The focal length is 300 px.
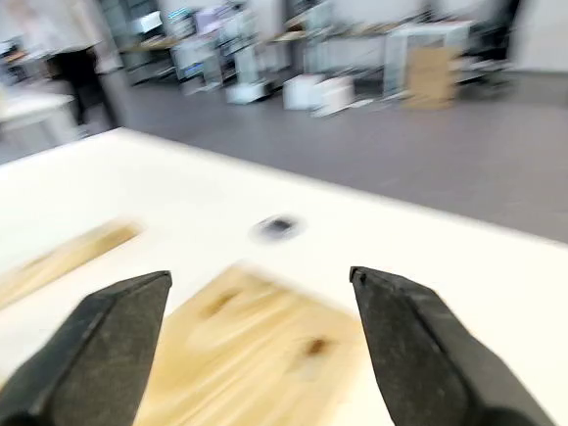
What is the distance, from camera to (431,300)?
0.068 metres

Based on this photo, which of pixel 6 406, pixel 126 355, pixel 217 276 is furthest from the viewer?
pixel 217 276

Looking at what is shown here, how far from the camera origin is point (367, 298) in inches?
3.45

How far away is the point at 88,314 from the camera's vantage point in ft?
0.200

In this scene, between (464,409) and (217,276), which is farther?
(217,276)

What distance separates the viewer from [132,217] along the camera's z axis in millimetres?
399

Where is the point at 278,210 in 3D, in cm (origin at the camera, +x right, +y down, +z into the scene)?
(-0.7, -0.3, 37.8)

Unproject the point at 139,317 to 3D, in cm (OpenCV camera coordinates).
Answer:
(-3.8, 2.7, 7.4)

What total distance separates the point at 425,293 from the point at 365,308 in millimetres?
22

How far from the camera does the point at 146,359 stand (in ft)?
0.255

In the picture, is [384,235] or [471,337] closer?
[471,337]

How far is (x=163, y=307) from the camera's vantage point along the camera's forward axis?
0.299 ft

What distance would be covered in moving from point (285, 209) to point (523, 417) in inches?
13.33

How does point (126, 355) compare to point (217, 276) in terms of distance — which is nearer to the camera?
point (126, 355)

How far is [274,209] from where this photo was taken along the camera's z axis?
38.1 cm

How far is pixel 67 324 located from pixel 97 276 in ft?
0.949

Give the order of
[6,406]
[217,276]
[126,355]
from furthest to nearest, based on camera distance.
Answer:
[217,276]
[126,355]
[6,406]

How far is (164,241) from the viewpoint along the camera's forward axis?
345 mm

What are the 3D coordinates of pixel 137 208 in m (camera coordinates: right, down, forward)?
(-0.211, -0.007, 0.423)

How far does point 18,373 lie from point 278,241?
27.7 cm

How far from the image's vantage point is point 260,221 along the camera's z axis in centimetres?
35.9

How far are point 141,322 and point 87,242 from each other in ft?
1.132

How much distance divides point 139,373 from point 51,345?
0.085 ft
